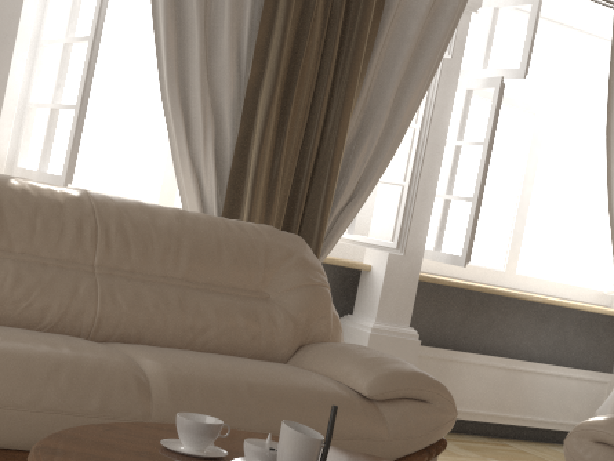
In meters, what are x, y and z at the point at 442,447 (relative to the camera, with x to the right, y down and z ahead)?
(0.42, 0.68, 3.83)

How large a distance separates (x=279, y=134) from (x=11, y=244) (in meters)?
1.48

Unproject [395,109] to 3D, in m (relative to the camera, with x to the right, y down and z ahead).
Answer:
(0.38, -0.52, 5.30)

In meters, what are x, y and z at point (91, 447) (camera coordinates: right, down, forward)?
(-0.44, 0.44, 2.51)

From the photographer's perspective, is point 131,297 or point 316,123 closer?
point 131,297

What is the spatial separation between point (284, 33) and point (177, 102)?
0.51 metres

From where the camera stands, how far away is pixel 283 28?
4.82 meters

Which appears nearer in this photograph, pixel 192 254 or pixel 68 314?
pixel 68 314

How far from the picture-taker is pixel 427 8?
525cm

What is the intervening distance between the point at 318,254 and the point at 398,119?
731 millimetres

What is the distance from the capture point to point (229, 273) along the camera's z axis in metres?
4.08

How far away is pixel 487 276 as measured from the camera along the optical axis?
6.66 m

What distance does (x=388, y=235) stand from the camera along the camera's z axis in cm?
578

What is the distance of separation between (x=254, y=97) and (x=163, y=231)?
1029mm

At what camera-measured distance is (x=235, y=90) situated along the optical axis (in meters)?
4.86

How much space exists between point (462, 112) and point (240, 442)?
3.45 meters

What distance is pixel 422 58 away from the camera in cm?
531

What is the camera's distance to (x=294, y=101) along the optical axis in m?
4.95

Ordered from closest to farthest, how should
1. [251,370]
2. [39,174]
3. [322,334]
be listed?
[251,370] < [322,334] < [39,174]

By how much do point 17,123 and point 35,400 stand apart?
2406mm

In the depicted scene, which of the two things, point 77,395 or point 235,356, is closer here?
point 77,395

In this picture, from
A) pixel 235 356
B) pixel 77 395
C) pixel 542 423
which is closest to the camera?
pixel 77 395

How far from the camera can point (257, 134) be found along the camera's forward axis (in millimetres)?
4797
